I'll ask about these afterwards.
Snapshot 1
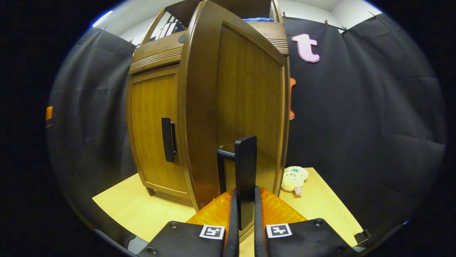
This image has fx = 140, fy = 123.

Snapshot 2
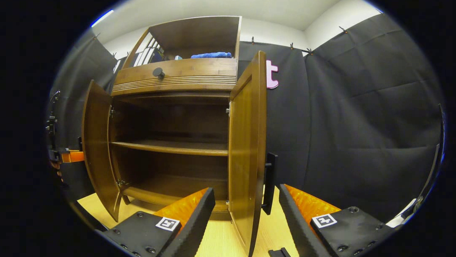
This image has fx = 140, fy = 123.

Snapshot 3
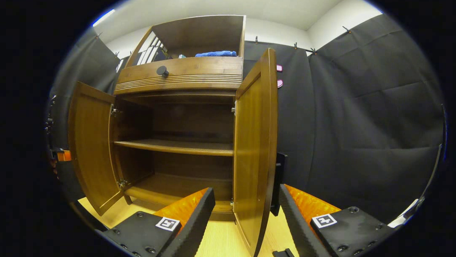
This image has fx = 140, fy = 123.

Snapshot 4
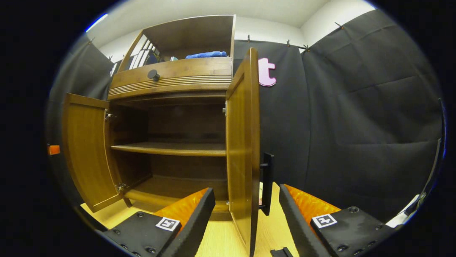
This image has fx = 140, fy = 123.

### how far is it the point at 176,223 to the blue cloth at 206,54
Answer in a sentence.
The distance separating the point at 176,223 and the blue cloth at 206,54 is roughly 23.3 in.

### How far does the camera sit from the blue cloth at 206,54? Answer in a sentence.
The blue cloth at 206,54 has a depth from the camera of 19.0 in.

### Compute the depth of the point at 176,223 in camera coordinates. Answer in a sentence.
The estimated depth of the point at 176,223 from the camera is 2.6 in.

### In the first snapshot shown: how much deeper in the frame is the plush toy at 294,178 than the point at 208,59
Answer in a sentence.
Along the optical axis, the plush toy at 294,178 lies beyond the point at 208,59 by 18.5 in.

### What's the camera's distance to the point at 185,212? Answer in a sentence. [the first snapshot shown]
The picture puts the point at 185,212 at a depth of 17.7 in.

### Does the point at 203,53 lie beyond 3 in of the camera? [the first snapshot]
yes

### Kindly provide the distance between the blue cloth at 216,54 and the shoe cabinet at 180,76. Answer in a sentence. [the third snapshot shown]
distance from the blue cloth at 216,54 to the shoe cabinet at 180,76 is roughly 7.5 in

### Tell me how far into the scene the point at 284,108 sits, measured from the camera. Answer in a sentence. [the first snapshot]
The distance from the camera to the point at 284,108 comes out to 12.4 in.

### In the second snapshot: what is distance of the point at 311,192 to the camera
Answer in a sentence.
The distance from the camera to the point at 311,192 is 32.0 in.

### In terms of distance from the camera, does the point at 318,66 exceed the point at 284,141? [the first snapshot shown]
yes

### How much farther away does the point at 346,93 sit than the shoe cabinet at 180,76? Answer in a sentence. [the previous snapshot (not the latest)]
The depth of the point at 346,93 exceeds that of the shoe cabinet at 180,76 by 7.5 in.

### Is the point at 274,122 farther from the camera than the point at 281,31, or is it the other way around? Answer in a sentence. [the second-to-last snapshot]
Between the point at 274,122 and the point at 281,31, the one lying at greater depth is the point at 281,31.

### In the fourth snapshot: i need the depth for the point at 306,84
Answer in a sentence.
The distance between the lens and the point at 306,84 is 38.0 in.

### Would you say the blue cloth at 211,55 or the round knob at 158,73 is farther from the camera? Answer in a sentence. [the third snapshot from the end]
From the camera's viewpoint, the farther of the blue cloth at 211,55 and the round knob at 158,73 is the blue cloth.

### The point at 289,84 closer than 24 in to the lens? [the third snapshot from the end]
no

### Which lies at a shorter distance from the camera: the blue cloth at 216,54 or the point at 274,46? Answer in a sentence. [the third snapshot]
Comparing how far the blue cloth at 216,54 and the point at 274,46 are from the camera, the nearer is the blue cloth at 216,54.

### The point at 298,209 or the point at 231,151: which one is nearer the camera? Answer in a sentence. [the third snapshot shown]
Of the point at 231,151 and the point at 298,209, the one nearer the lens is the point at 298,209.

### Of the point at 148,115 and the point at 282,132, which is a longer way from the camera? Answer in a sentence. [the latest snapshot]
Depth comparison of the point at 148,115 and the point at 282,132: the farther is the point at 282,132.

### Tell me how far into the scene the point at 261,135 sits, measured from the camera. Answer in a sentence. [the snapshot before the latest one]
The point at 261,135 sits 7.6 in from the camera.

